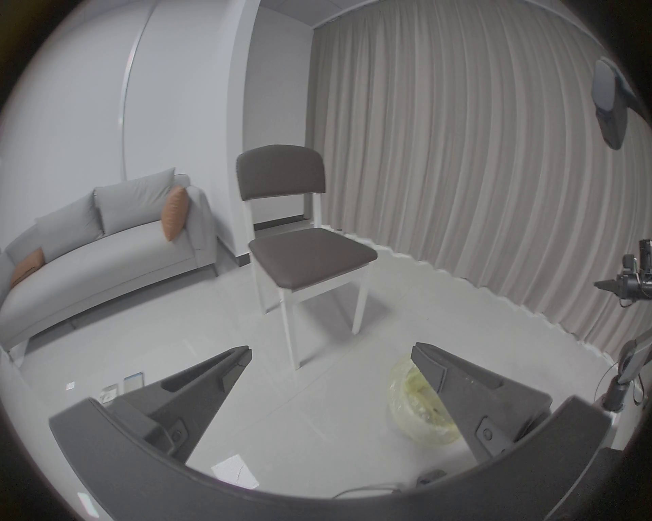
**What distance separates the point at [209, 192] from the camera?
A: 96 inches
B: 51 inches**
B

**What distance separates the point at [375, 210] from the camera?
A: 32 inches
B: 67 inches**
B

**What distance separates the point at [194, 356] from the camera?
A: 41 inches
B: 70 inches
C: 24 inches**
C

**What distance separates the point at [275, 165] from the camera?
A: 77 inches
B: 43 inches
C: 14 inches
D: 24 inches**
D

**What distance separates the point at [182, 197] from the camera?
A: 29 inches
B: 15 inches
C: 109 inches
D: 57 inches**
A

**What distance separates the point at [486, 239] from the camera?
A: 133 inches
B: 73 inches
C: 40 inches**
C

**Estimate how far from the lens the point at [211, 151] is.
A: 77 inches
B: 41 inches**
B

